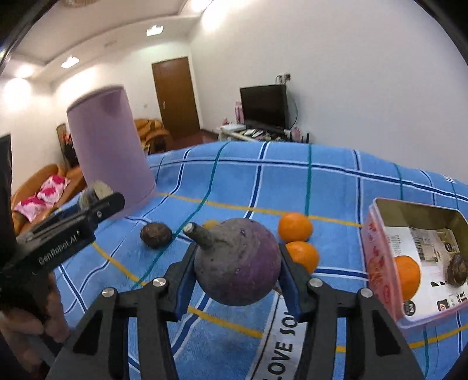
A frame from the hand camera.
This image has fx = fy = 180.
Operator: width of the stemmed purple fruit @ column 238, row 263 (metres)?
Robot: Roughly 0.047 metres
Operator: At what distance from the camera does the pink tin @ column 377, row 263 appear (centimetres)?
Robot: Roughly 12.4 centimetres
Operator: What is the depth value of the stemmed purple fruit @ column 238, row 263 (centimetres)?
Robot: Roughly 8.1 centimetres
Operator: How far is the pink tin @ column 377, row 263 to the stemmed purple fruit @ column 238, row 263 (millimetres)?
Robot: Roughly 144 millimetres
